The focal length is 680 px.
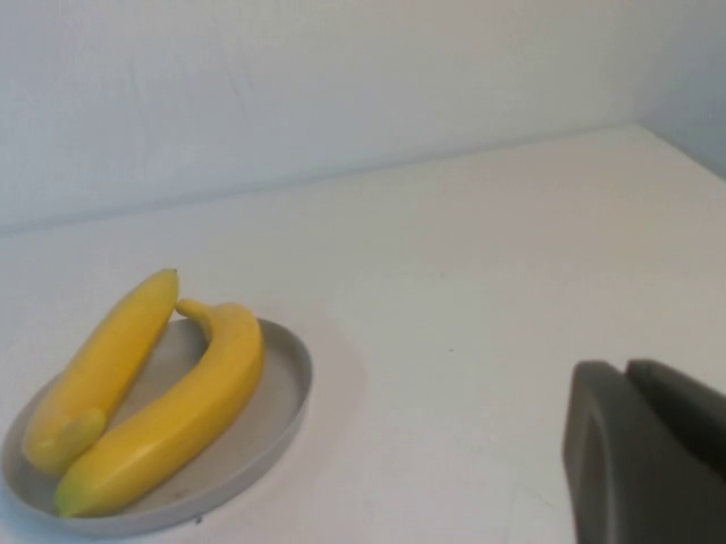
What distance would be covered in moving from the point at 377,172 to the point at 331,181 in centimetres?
5.3

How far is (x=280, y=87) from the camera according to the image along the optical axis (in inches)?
27.91

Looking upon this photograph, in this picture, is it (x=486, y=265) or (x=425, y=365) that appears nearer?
(x=425, y=365)

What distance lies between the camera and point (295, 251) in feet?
2.02

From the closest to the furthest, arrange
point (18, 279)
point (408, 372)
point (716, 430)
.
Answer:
point (716, 430) → point (408, 372) → point (18, 279)

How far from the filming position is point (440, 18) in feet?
2.27

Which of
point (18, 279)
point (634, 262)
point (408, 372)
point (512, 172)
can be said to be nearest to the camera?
point (408, 372)

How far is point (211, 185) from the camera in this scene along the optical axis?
2.475ft

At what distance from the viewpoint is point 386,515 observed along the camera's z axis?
342 mm

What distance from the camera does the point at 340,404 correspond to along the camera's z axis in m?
0.42

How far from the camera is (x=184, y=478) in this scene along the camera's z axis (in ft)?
1.26

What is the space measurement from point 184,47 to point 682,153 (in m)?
0.52

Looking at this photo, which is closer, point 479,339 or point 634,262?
point 479,339

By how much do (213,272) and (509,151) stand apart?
1.244ft

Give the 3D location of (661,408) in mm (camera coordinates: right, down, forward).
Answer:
(44, 18, 97)

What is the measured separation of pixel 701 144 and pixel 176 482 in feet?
2.38

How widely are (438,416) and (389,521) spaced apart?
0.264 feet

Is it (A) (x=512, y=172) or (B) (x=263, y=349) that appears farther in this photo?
(A) (x=512, y=172)

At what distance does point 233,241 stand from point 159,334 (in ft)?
0.65

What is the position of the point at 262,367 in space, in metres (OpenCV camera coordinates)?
(-0.059, 0.057, 0.442)

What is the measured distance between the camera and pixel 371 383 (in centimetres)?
43.5

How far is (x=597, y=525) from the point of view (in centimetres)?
7.2

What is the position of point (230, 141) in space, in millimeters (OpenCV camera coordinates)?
(-131, -149, 734)
